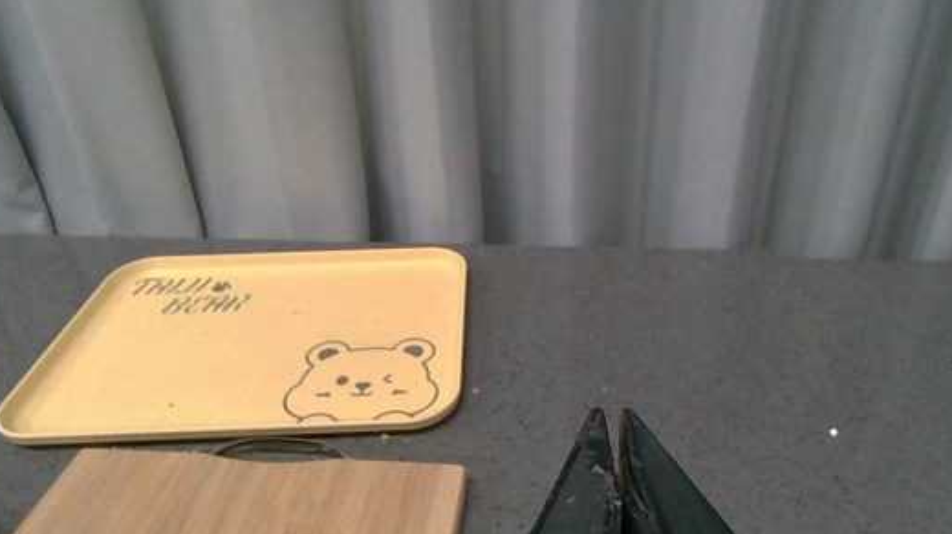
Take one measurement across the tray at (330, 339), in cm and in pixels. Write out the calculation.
Actual size ~ 31.7 cm
Edges: (45, 353), (462, 336)
Size in the image = sqrt((462 - 45)**2 + (353 - 336)**2) = 417 px
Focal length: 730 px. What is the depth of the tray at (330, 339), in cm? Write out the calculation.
Distance = focal length * actual size / size in the image = 730 * 31.7 / 417 = 55.5 cm
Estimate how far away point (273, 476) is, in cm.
43.1
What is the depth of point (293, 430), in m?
0.472
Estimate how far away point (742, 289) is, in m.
0.642
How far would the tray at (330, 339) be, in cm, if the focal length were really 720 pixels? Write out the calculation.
Distance = focal length * actual size / size in the image = 720 * 31.7 / 417 = 54.7 cm
